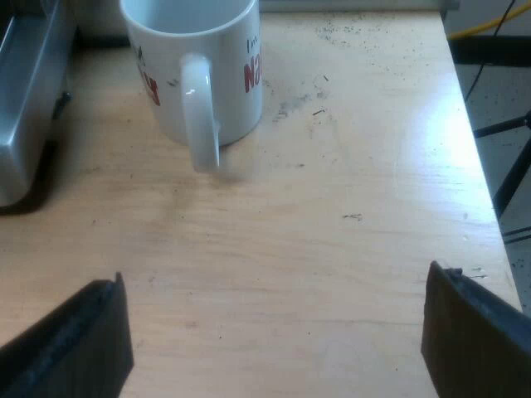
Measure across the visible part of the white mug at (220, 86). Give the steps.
Actual size: about 7.7 cm
Edges: (145, 86), (261, 86)
Apparent size = 261 - 145 = 116 px
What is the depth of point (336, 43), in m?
0.417
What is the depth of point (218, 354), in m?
0.274
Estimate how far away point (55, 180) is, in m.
0.342
